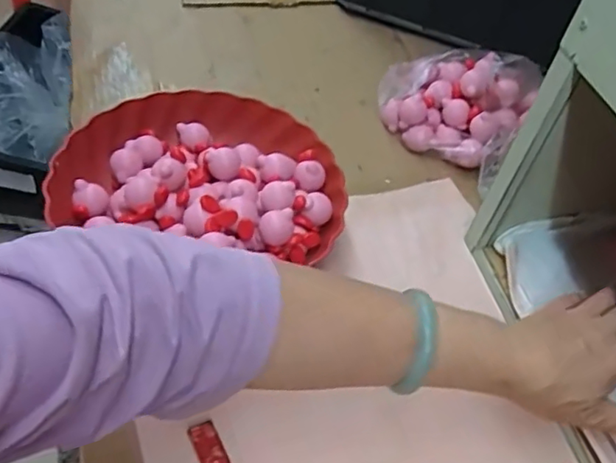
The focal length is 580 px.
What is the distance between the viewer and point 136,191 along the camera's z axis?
480mm

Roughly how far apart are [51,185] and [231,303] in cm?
25.5

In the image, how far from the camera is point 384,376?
0.357 m

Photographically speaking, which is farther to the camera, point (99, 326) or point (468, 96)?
point (468, 96)

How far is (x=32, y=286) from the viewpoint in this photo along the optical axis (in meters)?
0.243

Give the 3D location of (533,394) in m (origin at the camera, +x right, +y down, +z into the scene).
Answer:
(0.144, 0.104, 0.373)

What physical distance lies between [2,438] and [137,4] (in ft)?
2.148

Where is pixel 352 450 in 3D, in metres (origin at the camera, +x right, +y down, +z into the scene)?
(0.031, 0.153, 0.407)

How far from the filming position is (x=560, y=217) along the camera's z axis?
537mm

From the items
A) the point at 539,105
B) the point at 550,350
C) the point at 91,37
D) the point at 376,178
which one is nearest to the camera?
the point at 550,350

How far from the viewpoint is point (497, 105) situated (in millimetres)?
624

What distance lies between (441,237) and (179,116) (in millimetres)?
282

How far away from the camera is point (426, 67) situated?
0.651 metres

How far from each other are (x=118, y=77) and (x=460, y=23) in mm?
458

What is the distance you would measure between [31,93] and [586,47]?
1285 millimetres

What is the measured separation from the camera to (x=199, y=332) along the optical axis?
294mm

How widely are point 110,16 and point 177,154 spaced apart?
313 millimetres

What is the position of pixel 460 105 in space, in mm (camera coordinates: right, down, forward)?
(165, -136, 630)

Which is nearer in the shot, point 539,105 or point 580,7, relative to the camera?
point 580,7

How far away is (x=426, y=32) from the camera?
0.804 meters

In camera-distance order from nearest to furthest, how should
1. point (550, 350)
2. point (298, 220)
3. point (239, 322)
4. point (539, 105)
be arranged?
point (239, 322), point (550, 350), point (539, 105), point (298, 220)

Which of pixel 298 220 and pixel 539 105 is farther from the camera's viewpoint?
pixel 298 220

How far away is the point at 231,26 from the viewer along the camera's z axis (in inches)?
30.02
